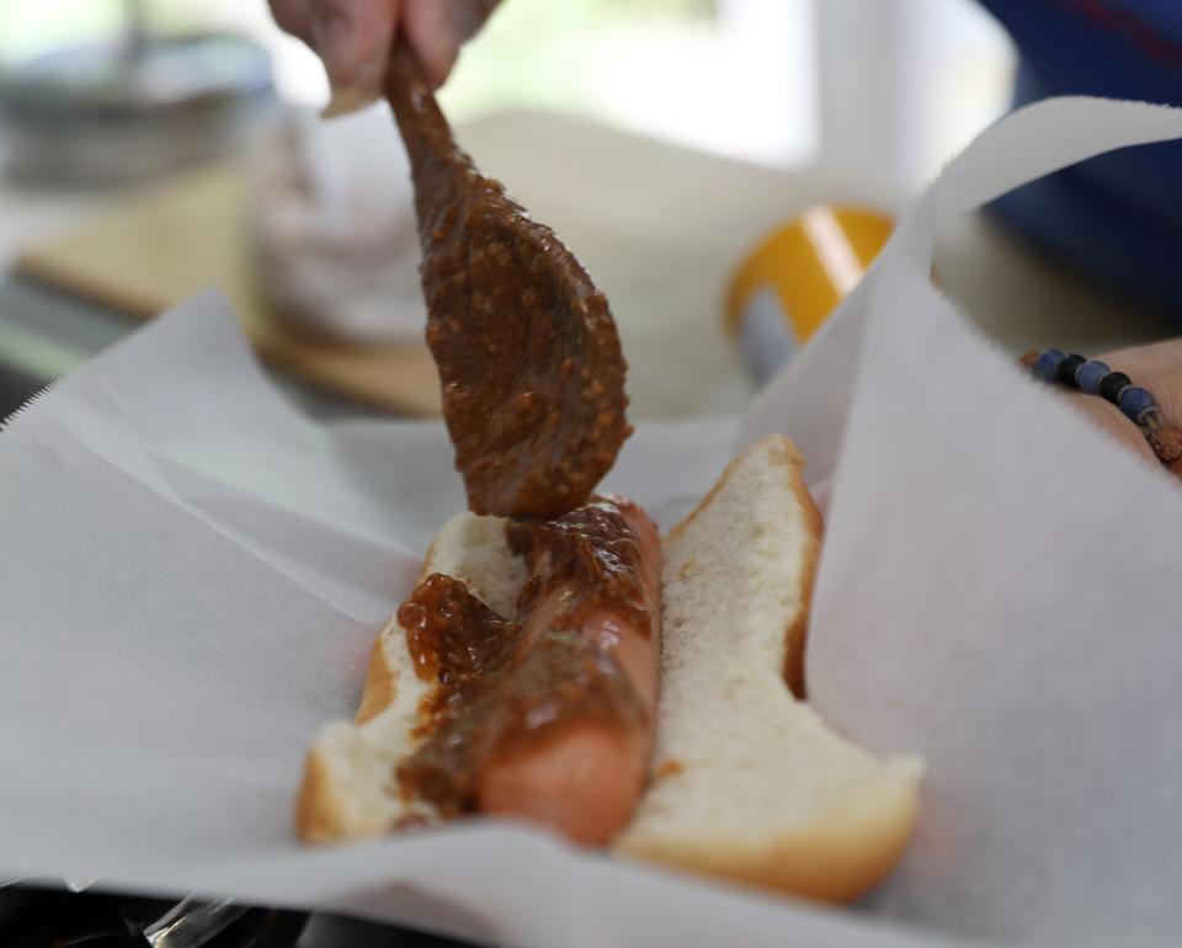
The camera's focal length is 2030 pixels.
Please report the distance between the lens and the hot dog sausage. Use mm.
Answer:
around 346 mm
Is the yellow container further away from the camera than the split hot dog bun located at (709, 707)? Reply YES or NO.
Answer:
YES
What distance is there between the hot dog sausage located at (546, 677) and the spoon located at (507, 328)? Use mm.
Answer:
around 81 mm
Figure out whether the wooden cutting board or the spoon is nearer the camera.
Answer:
the spoon
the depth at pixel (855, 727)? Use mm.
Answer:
around 353 mm
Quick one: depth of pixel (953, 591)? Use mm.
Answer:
around 344 mm
